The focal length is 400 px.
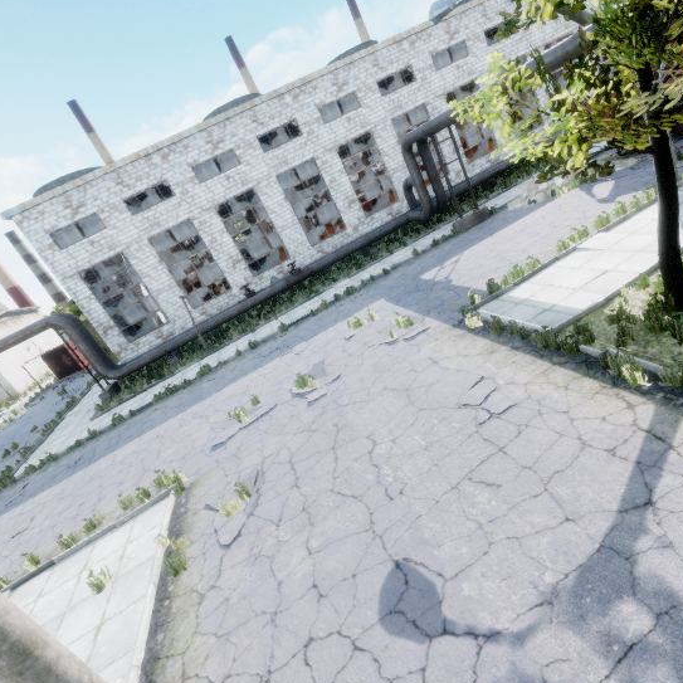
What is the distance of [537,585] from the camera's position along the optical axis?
445 cm

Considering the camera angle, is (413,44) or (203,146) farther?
(413,44)

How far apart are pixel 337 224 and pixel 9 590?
2720 centimetres

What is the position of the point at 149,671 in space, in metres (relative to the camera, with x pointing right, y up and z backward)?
(-2.74, -4.71, -5.95)

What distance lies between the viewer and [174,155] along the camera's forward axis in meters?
24.7

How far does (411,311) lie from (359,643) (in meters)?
10.1

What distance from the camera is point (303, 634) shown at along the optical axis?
5287 mm

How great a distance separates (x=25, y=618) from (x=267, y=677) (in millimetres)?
2762

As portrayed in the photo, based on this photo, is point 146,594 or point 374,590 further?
point 146,594

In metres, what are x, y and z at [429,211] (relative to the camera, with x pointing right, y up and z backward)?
(4.99, 7.33, -22.38)

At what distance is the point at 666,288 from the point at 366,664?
7.79 metres

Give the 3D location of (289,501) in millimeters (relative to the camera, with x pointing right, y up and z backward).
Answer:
(-972, -3043, -7795)

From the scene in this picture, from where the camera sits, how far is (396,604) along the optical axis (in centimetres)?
504

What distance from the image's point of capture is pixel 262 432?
10.9 metres

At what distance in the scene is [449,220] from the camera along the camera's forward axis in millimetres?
23305

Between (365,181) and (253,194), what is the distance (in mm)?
12921

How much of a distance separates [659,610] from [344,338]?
1125 centimetres

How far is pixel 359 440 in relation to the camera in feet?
27.7

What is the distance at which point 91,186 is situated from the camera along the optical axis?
78.6 feet

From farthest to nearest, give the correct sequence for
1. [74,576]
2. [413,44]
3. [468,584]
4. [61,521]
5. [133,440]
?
1. [413,44]
2. [133,440]
3. [61,521]
4. [74,576]
5. [468,584]

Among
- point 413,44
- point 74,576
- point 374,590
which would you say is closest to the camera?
point 374,590

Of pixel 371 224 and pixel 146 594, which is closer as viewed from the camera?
pixel 146 594

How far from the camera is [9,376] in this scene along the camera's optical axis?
146ft
